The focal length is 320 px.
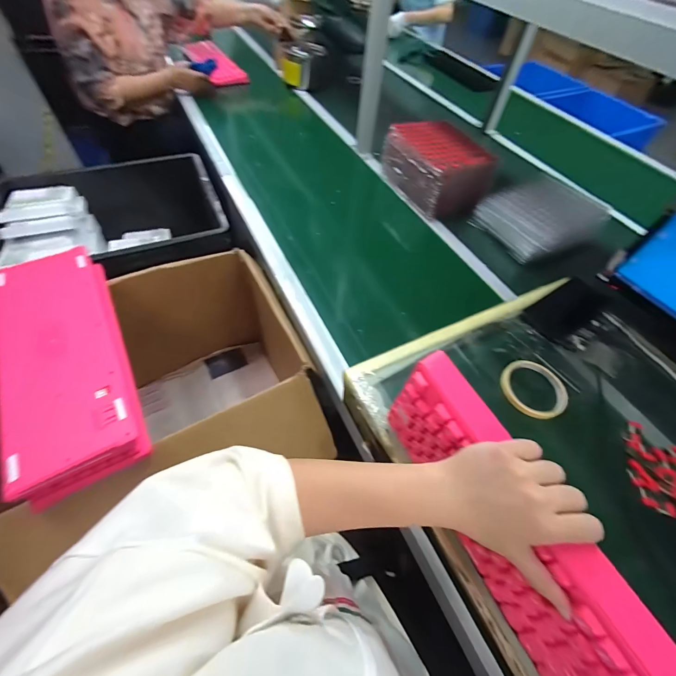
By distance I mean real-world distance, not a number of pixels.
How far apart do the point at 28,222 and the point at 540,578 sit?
3.932 ft

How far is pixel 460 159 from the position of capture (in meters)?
0.810

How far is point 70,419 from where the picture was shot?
1.394 ft

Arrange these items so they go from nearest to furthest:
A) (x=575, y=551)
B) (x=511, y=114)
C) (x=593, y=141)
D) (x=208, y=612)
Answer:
(x=208, y=612) < (x=575, y=551) < (x=593, y=141) < (x=511, y=114)

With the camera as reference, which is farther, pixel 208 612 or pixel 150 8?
pixel 150 8

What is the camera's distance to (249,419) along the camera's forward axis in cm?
52.3

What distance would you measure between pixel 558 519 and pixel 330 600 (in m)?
0.219

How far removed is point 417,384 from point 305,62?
4.783ft

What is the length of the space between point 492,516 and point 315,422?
34.9 cm

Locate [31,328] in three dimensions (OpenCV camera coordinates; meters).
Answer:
(-0.484, -0.016, 0.504)

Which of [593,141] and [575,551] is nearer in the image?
[575,551]

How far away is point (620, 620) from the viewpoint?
221 mm

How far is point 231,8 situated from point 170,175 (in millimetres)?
878

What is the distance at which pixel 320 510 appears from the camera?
295 millimetres

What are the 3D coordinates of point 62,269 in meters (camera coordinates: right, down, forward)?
(-0.500, -0.125, 0.579)

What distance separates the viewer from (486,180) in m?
0.828

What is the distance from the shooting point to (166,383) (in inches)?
37.72

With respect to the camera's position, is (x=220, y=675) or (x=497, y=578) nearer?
(x=220, y=675)

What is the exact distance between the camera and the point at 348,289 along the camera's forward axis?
4.624 feet

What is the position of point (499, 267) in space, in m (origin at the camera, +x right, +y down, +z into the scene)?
(0.416, -0.181, 0.825)

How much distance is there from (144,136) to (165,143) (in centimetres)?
8.2

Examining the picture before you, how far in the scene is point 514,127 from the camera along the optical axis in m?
1.605

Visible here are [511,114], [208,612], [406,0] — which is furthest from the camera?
[406,0]
